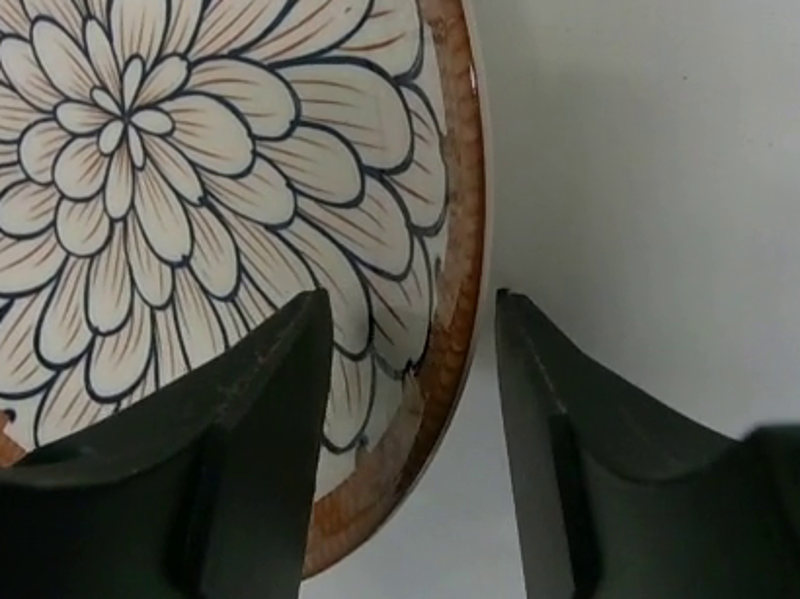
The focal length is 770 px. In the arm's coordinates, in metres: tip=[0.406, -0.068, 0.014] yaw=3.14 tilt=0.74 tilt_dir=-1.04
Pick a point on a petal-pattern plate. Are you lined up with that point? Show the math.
Petal-pattern plate: at (147, 61)
Going straight down, the gripper lands at: (411, 308)
Gap right in the image ≈ -0.055 m
Gap up in the image ≈ 0.047 m
Image right, in the arm's axes = (cos(yaw), sin(yaw)) = (cos(3.14), sin(3.14)) = (-1.000, 0.002)
Image up, in the arm's axes = (-sin(yaw), cos(yaw)) = (-0.002, -1.000)
Move = gap right * image right + gap up * image up = -0.055 * (-1.000, 0.002) + 0.047 * (-0.002, -1.000) = (0.055, -0.047) m
Goal = tip + move = (0.406, -0.068) + (0.055, -0.047) = (0.461, -0.115) m
Distance to move = sqrt(0.055^2 + (-0.047)^2) = 0.072 m
Lined up (within 0.02 m)? 0.072 >= 0.02, so no
